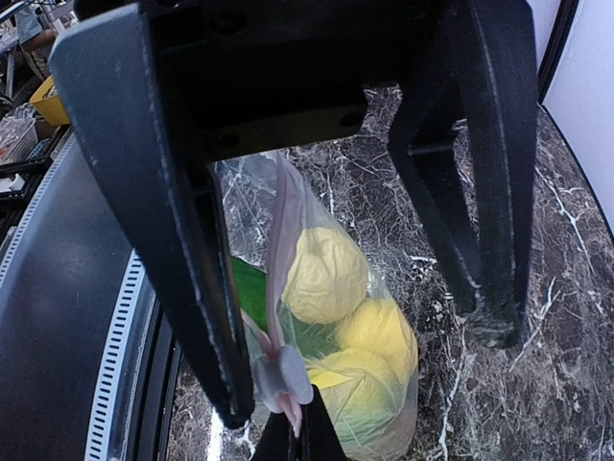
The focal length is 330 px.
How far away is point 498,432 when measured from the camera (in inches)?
11.50

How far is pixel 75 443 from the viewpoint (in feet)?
1.050

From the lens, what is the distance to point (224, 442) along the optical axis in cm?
32.7

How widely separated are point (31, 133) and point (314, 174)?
128.4cm

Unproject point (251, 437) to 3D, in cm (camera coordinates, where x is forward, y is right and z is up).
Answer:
(32.9, -5.4, -23.9)

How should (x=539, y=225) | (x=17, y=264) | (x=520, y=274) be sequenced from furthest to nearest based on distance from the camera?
1. (x=17, y=264)
2. (x=539, y=225)
3. (x=520, y=274)

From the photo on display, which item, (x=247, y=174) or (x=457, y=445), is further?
(x=247, y=174)

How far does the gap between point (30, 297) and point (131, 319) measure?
0.827ft

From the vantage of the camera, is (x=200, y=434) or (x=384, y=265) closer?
(x=200, y=434)

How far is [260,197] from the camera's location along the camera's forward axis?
1.703ft

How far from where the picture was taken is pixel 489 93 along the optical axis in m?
0.046

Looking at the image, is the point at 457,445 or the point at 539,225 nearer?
the point at 457,445

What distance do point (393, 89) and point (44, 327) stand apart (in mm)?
820

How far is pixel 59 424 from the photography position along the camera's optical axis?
1.094ft

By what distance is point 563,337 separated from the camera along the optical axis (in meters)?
0.336

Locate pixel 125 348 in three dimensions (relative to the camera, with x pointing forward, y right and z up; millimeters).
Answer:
(398, -242, -164)

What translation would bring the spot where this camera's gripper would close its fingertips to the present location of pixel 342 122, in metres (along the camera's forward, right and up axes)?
(0.001, 0.013, 0.084)

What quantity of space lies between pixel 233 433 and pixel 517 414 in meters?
0.348

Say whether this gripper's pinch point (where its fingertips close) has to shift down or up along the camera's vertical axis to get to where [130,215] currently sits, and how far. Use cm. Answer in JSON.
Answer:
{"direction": "up", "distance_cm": 5.4}

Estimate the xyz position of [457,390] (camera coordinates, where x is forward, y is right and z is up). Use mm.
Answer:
(331, 190, -190)

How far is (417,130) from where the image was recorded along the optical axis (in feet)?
0.261

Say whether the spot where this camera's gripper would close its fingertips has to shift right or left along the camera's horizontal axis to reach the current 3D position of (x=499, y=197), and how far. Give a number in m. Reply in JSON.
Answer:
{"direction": "right", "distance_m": 0.036}

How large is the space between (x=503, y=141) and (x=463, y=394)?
385 millimetres

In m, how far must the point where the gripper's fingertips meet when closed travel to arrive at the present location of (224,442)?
0.317

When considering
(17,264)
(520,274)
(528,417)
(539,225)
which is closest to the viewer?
(520,274)

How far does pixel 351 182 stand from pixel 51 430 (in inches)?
24.11

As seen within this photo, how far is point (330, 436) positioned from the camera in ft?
0.212
